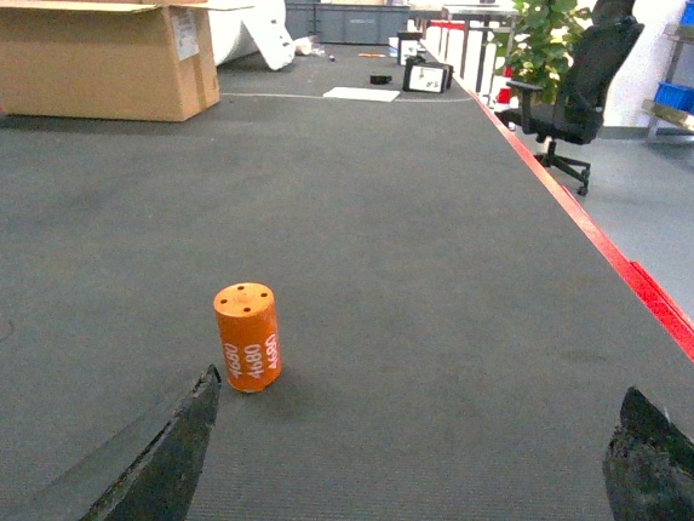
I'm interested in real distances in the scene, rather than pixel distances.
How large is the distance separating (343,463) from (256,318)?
121mm

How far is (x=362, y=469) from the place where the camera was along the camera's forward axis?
1.090 feet

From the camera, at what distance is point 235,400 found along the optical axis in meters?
0.388

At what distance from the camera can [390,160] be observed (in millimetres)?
953

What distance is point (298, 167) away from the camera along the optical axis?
908 millimetres

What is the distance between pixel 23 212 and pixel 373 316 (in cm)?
55.9

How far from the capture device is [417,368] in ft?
1.385

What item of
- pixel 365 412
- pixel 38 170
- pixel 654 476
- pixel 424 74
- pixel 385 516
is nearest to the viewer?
pixel 654 476

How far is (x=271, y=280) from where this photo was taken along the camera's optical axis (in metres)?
0.551

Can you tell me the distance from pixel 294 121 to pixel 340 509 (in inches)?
40.40

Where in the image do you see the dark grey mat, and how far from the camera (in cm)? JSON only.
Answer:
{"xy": [361, 218], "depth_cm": 71.2}

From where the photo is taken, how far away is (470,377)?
413 mm

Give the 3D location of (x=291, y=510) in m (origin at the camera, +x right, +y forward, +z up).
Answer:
(-0.036, 0.307, -0.161)

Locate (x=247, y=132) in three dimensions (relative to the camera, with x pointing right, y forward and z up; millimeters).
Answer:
(-223, 1111, 287)

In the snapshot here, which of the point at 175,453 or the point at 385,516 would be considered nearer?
the point at 175,453

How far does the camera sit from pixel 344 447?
1.144ft

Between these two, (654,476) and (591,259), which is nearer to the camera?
(654,476)

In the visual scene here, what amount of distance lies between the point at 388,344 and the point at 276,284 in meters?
0.157
